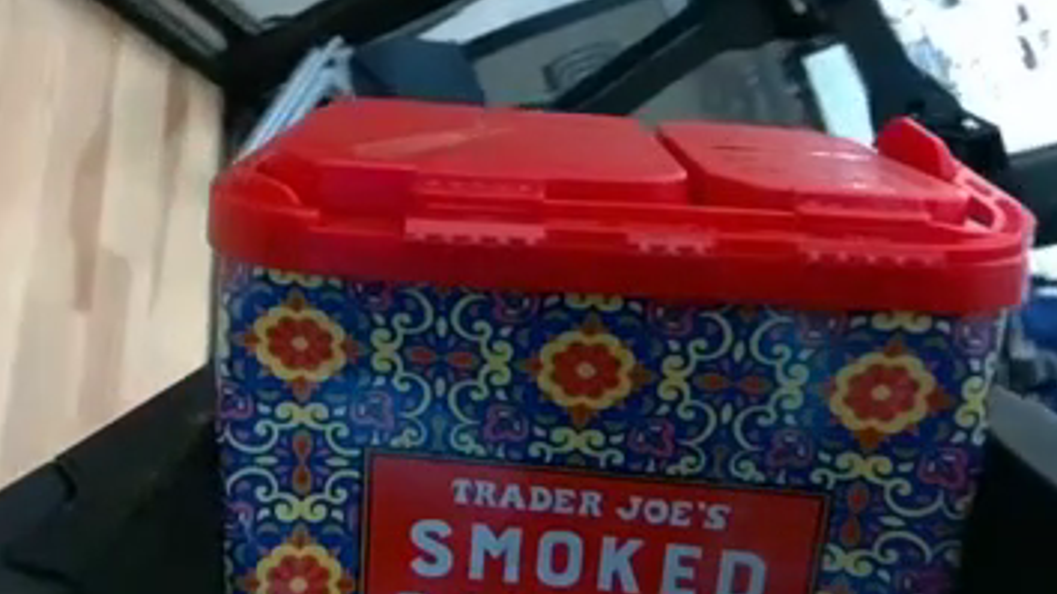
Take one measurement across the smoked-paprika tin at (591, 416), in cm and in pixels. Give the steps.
Physical span: about 5.7 cm
Edges: (219, 416), (983, 416)
Span in the image = 983 - 219 = 764 px
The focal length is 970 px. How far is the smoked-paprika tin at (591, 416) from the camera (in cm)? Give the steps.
Distance from the camera = focal length * physical span / span in the image = 970 * 5.7 / 764 = 7.2 cm
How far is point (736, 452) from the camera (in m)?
0.072
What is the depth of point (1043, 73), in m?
3.933
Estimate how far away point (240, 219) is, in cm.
7.1
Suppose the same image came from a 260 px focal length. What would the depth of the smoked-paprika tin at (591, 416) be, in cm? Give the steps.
Distance from the camera = focal length * physical span / span in the image = 260 * 5.7 / 764 = 1.9 cm
